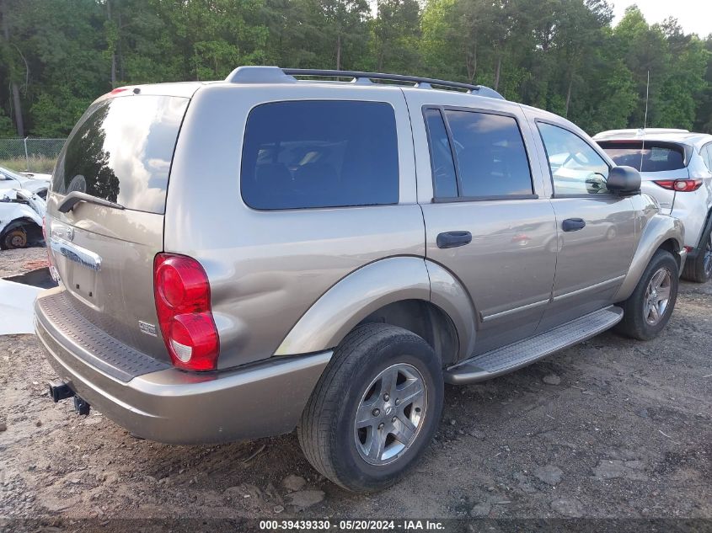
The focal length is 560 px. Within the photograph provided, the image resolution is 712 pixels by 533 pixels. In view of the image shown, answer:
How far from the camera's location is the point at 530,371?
13.9 feet

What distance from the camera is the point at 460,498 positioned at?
274 cm

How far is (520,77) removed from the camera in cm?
5322

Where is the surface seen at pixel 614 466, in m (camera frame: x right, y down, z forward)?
(1.40, 1.08, 3.03)

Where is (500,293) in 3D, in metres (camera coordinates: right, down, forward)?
(0.84, 0.16, 3.24)

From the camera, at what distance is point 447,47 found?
170 ft

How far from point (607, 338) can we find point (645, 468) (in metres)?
2.12

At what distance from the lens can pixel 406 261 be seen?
8.91 ft

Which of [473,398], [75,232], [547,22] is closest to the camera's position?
[75,232]

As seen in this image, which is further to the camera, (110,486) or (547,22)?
(547,22)

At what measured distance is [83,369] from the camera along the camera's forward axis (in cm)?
246

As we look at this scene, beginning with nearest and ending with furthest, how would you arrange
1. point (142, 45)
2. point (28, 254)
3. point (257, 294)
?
1. point (257, 294)
2. point (28, 254)
3. point (142, 45)

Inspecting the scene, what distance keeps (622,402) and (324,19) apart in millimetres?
44638

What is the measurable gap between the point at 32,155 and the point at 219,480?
23.9 meters

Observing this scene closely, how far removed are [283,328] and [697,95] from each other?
76381 millimetres

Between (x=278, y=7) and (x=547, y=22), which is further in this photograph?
(x=547, y=22)

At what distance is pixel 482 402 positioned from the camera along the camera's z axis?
3723 mm

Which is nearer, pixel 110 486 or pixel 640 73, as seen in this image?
pixel 110 486

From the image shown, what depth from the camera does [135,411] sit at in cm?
223

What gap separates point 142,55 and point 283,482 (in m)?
44.1

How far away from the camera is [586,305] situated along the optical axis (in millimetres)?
4121

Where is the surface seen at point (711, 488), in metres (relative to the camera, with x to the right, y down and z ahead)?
(1.80, 1.13, 2.83)

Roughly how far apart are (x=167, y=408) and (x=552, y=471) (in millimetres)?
2020
